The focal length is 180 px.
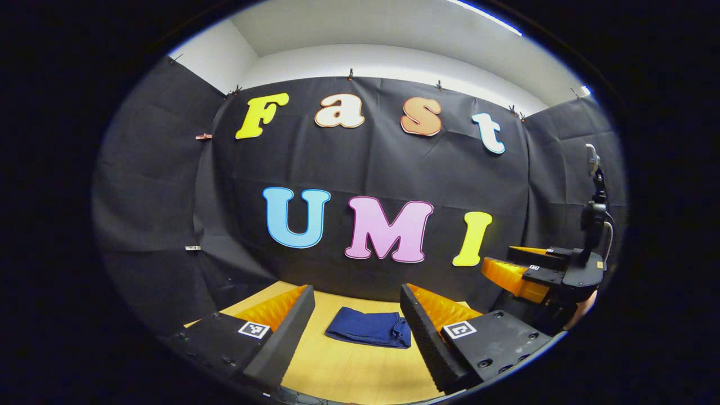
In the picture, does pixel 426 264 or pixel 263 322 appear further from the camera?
pixel 426 264

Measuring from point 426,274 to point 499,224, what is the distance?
338mm

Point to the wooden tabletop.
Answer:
(348, 371)

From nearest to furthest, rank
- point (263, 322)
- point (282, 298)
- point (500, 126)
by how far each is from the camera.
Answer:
point (263, 322), point (282, 298), point (500, 126)

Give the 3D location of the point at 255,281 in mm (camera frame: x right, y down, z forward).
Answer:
(-458, 380, 633)

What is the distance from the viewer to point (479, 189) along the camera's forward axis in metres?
0.51

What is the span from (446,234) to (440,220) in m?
0.06

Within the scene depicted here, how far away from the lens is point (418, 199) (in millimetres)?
538

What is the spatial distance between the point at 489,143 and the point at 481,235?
37.5 cm

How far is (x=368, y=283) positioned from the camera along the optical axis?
0.59 meters

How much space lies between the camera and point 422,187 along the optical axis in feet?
1.75

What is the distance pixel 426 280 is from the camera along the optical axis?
0.55m

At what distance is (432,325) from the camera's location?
64 millimetres

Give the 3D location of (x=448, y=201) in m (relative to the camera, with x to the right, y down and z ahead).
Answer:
(0.286, -0.015, 0.532)

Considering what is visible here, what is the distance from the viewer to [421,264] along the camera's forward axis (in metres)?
0.55

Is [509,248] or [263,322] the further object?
[509,248]

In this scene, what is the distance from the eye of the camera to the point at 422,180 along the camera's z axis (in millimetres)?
533

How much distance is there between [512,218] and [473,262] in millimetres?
245
